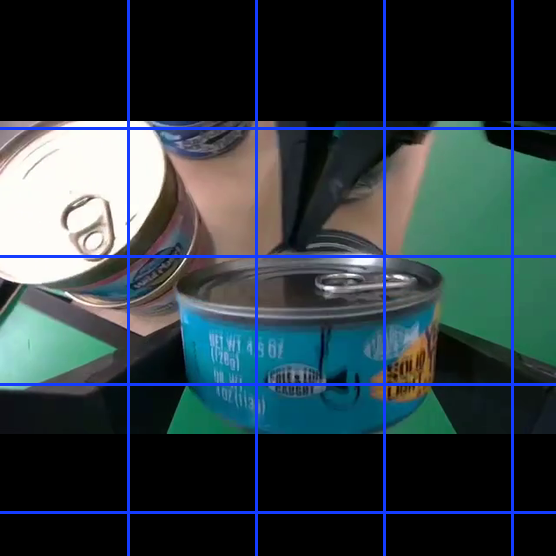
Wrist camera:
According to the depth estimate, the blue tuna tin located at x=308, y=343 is 2.3 inches from the camera.
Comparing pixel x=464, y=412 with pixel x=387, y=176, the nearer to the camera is pixel x=464, y=412.
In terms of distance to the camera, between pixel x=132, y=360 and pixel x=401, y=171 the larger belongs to pixel x=401, y=171.
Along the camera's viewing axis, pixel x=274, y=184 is 8.2 inches out.
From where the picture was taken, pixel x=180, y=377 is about 3.6 inches away.
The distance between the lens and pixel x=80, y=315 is 6.8 inches.
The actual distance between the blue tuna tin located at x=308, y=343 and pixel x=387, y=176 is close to 7.1 inches.
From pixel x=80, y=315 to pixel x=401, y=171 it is 9.3 inches.
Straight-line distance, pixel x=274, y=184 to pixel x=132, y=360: 6.6 inches.
